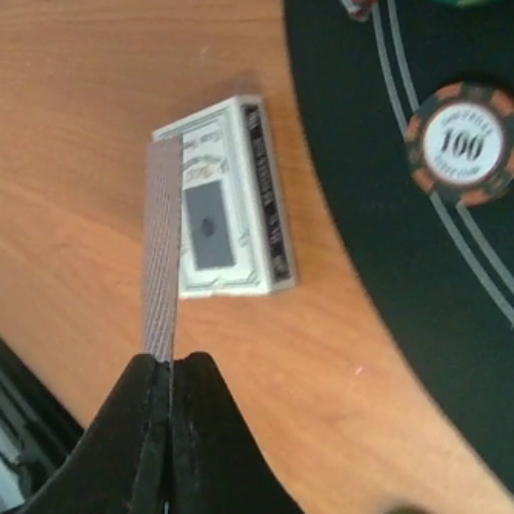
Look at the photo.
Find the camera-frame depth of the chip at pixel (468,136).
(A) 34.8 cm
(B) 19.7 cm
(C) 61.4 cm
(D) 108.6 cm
B
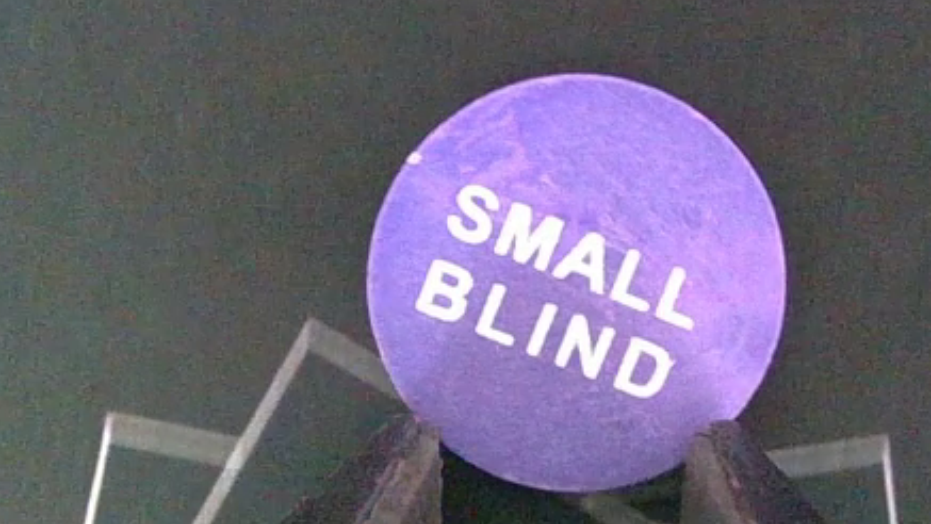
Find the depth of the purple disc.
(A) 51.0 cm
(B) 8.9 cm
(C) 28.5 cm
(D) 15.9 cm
B
